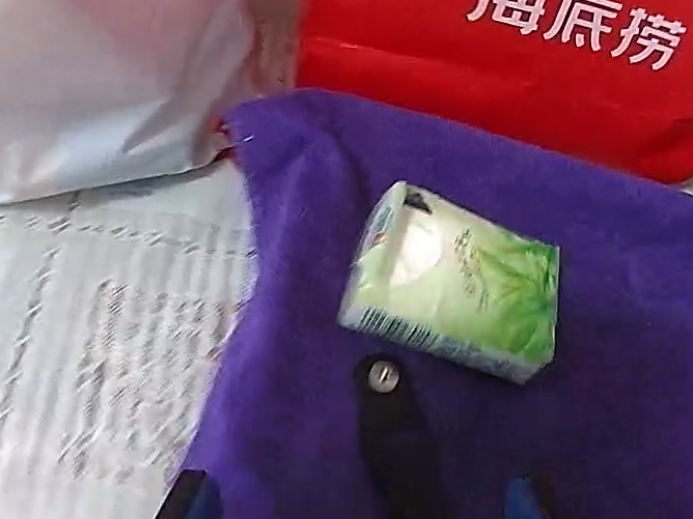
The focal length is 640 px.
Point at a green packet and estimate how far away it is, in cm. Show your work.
Pixel: (445, 283)
Opposite edges: (358, 250), (556, 312)
Apparent span = √((556 − 358)² + (312 − 250)²) = 207 px
True span ≈ 7.5 cm
Distance = focal length × true span ÷ apparent span = 640 × 7.5 ÷ 207 = 23.2 cm
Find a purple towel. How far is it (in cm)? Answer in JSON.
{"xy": [646, 428], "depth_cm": 23.6}
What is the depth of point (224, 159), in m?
0.272
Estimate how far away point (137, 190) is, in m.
0.254
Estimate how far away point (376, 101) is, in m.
0.276
